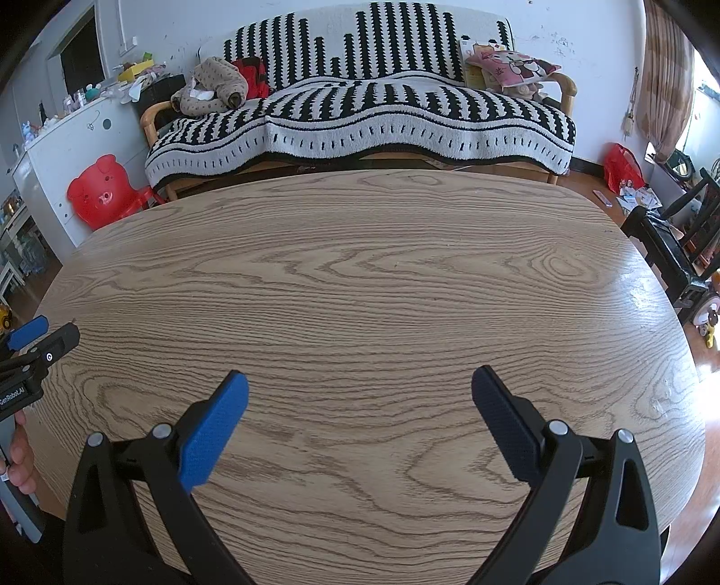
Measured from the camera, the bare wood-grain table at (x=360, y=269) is 26.2 cm away.
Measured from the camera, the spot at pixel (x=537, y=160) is 71.7 cm away.
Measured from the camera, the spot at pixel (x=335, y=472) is 15.1 cm away.
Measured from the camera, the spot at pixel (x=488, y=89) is 80.3 cm away.
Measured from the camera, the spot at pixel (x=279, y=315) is 23.5 cm away.
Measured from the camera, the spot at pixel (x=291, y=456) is 15.9 cm away.
